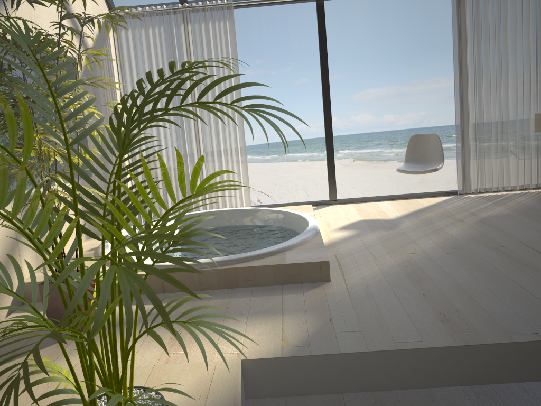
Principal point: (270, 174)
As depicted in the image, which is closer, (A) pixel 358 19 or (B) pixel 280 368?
(B) pixel 280 368

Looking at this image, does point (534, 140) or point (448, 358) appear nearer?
point (448, 358)

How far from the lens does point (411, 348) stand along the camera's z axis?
1.89 m

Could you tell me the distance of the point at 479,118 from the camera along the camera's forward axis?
4.61 meters

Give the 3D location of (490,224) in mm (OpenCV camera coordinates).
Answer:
(1691, 381, 3603)

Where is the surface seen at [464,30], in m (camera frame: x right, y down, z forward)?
(1.86, -1.38, 4.49)

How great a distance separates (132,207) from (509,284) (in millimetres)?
2065

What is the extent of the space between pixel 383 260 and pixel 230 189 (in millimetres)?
2160

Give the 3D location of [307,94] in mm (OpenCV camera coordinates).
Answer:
(1164, -2553, 14831)

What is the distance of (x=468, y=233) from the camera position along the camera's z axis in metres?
3.40

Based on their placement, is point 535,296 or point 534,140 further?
point 534,140

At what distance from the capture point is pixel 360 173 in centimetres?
1504

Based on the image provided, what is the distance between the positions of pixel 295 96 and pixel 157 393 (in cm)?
1392

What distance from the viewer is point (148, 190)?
4791 mm

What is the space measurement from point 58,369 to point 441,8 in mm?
14828

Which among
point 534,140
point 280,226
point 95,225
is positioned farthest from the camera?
point 534,140

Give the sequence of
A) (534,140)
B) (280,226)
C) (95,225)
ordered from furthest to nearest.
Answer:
(534,140), (280,226), (95,225)

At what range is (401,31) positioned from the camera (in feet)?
46.6

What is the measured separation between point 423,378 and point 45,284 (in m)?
1.48

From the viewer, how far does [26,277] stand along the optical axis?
9.25 feet

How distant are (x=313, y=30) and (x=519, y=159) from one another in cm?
1090

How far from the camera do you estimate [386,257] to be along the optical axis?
3.03 m

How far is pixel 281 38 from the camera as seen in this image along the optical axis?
14.6 metres
